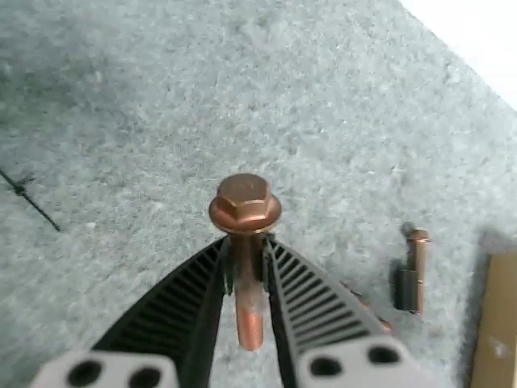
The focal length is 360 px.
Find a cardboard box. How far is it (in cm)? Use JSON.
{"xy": [494, 369], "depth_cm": 30.4}
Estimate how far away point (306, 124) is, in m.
0.319
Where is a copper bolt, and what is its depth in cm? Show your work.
Pixel: (418, 238)
Edge pixels: (418, 229), (422, 310)
Size in pixels = sqrt((422 - 418)^2 + (310 - 229)^2) = 81 px
Real size ≈ 6.8 cm
Distance = focal length * real size / size in pixels = 360 * 6.8 / 81 = 30.2 cm
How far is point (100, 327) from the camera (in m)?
0.224
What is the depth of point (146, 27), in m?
0.284
